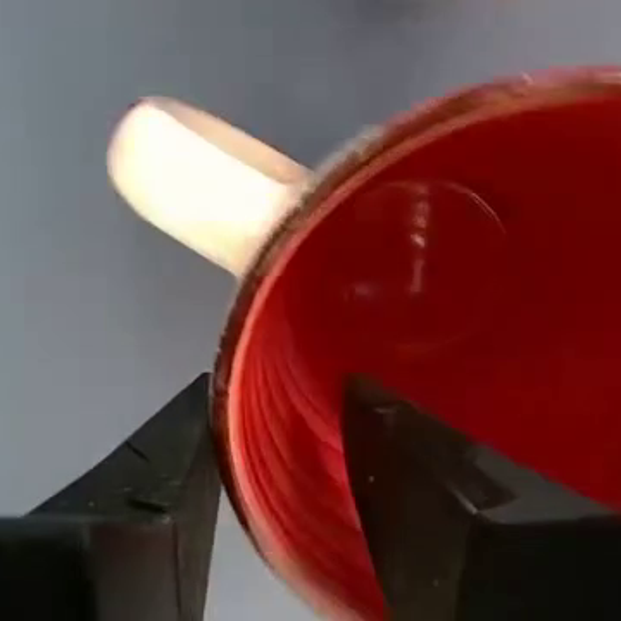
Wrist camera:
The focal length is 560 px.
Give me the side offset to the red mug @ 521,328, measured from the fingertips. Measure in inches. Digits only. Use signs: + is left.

-2.2

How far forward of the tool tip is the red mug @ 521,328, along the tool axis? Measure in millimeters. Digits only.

28

